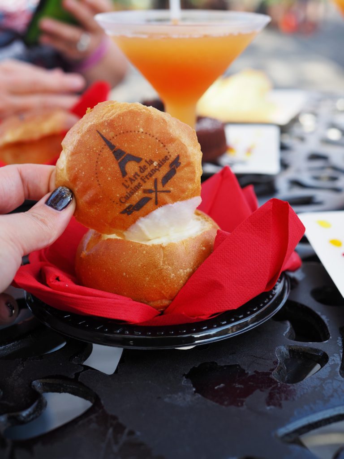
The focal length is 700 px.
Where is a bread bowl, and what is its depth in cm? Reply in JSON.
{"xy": [130, 229], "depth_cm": 41.6}
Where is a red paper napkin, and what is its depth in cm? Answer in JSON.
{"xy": [213, 279], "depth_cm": 40.2}
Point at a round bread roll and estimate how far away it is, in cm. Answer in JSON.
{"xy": [128, 164], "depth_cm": 40.3}
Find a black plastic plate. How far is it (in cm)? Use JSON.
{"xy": [164, 332], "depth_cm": 38.1}
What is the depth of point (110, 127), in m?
0.399
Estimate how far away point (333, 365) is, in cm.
38.8
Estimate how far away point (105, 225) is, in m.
0.416
